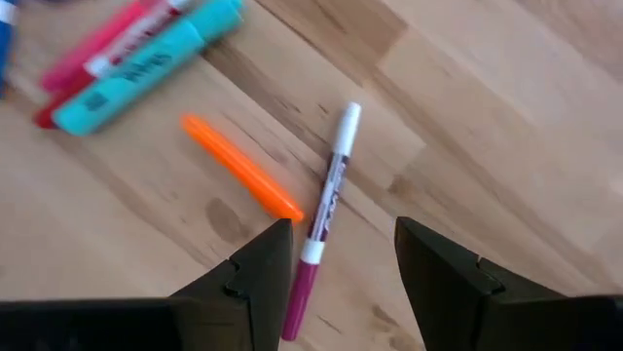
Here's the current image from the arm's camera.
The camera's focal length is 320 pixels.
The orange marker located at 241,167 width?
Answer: About 0.014 m across.
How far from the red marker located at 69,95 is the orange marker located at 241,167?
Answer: Around 0.113 m, point to point.
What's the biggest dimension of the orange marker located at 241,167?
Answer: It's 0.090 m long.
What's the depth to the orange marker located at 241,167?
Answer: Around 0.179 m.
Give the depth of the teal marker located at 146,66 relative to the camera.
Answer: Approximately 0.172 m.
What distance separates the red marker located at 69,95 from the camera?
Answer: The red marker located at 69,95 sits about 0.185 m away.
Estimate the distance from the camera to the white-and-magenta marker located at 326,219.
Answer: Roughly 0.175 m from the viewpoint.
